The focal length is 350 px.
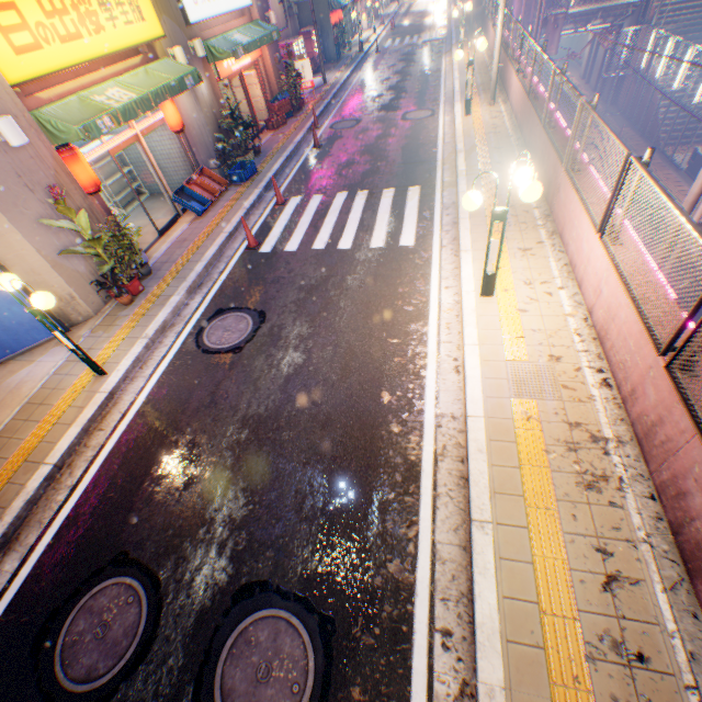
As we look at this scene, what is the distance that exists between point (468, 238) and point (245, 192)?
25.7ft

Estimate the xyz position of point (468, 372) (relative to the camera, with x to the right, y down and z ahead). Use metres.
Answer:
(1.82, 0.33, 5.41)

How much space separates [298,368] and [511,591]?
171 inches

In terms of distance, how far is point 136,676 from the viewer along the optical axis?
12.3ft

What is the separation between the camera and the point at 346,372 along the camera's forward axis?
6.09 m

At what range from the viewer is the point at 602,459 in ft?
13.9

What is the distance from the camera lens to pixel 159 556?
4.53 metres

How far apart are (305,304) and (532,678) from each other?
6.44m

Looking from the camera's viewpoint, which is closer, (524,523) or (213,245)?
(524,523)

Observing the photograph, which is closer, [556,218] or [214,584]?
[214,584]

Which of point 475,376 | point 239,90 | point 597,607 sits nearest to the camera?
point 597,607

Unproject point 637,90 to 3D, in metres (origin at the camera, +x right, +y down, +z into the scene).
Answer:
(19.65, -17.85, 24.05)

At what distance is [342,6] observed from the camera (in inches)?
959

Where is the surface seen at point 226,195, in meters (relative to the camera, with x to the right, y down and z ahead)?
(-4.19, -5.22, 11.81)

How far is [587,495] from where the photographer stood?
4.01 m

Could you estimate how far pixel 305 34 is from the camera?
23.2m

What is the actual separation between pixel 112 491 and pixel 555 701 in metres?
5.85

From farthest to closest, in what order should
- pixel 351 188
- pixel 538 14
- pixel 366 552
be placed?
pixel 538 14, pixel 351 188, pixel 366 552

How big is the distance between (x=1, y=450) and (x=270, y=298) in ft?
17.5

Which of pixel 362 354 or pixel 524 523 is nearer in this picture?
pixel 524 523

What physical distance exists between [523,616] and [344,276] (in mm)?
6509

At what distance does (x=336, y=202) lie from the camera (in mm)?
10609

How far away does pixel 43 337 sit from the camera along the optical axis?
758 centimetres
